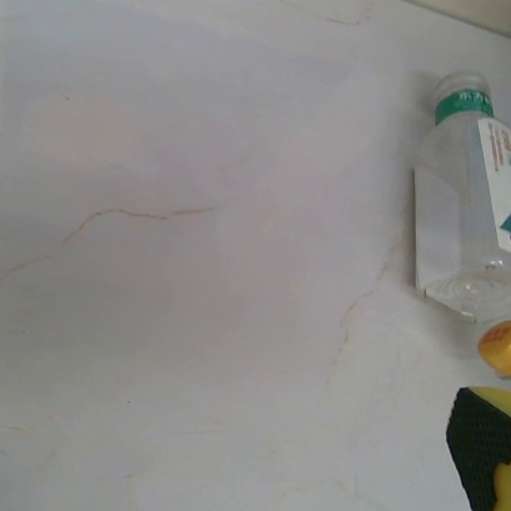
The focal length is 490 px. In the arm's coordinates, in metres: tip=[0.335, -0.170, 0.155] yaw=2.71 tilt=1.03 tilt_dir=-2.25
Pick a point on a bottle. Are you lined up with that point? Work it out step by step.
Bottle: pixel (479, 240)
Where the gripper would land if lowered vertically: (79, 469)
Gap right in the image ≈ 0.198 m
Gap up in the image ≈ 0.117 m
Image right, in the arm's axes = (cos(yaw), sin(yaw)) = (cos(2.71), sin(2.71)) = (-0.908, 0.418)
Image up, in the arm's axes = (-sin(yaw), cos(yaw)) = (-0.418, -0.908)
Move = gap right * image right + gap up * image up = 0.198 * (-0.908, 0.418) + 0.117 * (-0.418, -0.908) = (-0.229, -0.023) m
New position = tip + move = (0.335, -0.170) + (-0.229, -0.023) = (0.106, -0.193) m
Length of the move = sqrt((-0.229)^2 + (-0.023)^2) = 0.230 m
Lined up (within 0.02 m)? 0.230 >= 0.02, so no
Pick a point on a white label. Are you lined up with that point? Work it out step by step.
White label: pixel (510, 193)
Where the gripper would land if lowered vertically: (79, 469)
Gap right in the image ≈ 0.226 m
Gap up in the image ≈ 0.149 m
Image right, in the arm's axes = (cos(yaw), sin(yaw)) = (cos(2.71), sin(2.71)) = (-0.908, 0.418)
Image up, in the arm's axes = (-sin(yaw), cos(yaw)) = (-0.418, -0.908)
Move = gap right * image right + gap up * image up = 0.226 * (-0.908, 0.418) + 0.149 * (-0.418, -0.908) = (-0.267, -0.041) m
New position = tip + move = (0.335, -0.170) + (-0.267, -0.041) = (0.068, -0.211) m
Length of the move = sqrt((-0.267)^2 + (-0.041)^2) = 0.270 m
Lined up (within 0.02 m)? 0.270 >= 0.02, so no
